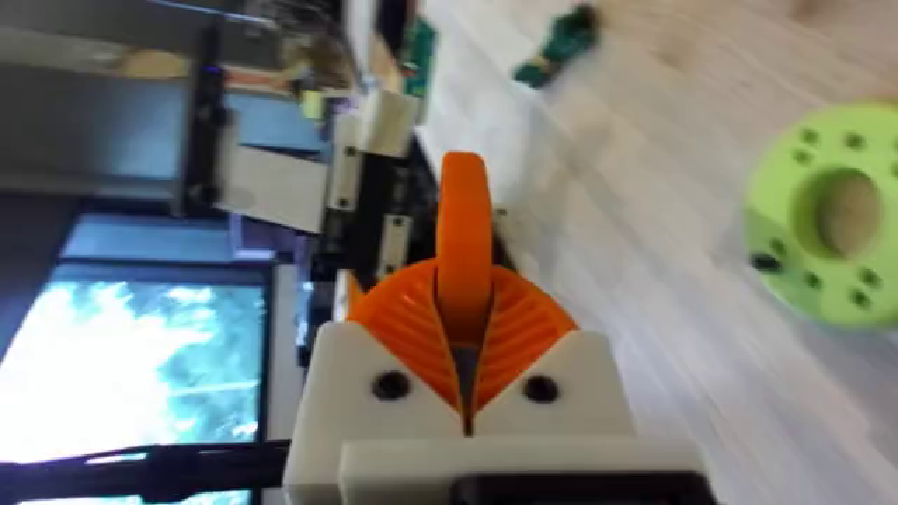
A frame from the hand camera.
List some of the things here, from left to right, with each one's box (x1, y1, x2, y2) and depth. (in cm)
window: [0, 260, 268, 462], 333.0 cm
dark green toy figure: [514, 4, 599, 88], 41.9 cm
lime green plastic disc: [745, 104, 898, 328], 22.7 cm

